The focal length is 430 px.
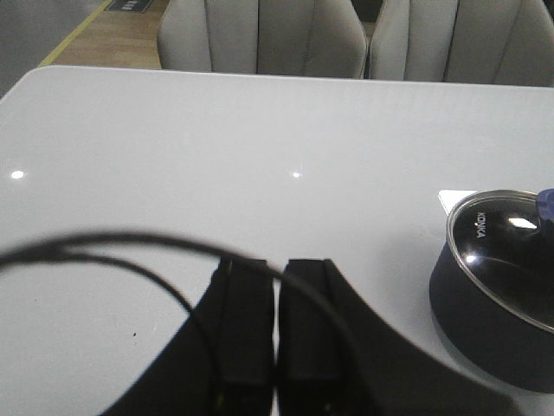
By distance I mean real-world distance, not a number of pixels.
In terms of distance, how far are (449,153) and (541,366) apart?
1.236ft

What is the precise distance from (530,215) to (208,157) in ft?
1.31

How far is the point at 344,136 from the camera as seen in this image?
0.67 metres

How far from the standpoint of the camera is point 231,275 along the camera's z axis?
10.6 cm

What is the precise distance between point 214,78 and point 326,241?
43.9 centimetres

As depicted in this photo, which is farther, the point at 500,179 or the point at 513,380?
the point at 500,179

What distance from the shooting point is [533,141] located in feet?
2.31

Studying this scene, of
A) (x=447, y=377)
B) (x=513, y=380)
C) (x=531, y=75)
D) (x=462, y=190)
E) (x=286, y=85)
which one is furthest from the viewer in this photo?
(x=531, y=75)

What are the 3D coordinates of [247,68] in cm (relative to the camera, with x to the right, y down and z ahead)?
(-7.5, -30.2, 106.4)

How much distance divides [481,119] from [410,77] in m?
0.39

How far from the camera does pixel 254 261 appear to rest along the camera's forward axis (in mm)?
102

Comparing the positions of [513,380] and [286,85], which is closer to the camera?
[513,380]

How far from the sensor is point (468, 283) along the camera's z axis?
348mm

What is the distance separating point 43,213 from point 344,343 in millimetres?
499

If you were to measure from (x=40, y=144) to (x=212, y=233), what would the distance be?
302 mm

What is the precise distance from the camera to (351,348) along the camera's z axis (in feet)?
0.27

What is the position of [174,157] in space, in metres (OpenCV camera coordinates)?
(-0.145, -0.046, 0.601)

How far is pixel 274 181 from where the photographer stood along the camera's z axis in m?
0.57

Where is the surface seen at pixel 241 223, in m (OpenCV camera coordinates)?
(-0.042, 0.039, 0.509)

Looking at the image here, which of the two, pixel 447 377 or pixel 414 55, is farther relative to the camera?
pixel 414 55

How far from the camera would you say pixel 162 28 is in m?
0.90

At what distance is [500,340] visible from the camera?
0.34m

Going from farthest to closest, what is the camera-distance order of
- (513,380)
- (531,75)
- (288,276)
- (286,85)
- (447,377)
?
1. (531,75)
2. (286,85)
3. (513,380)
4. (288,276)
5. (447,377)
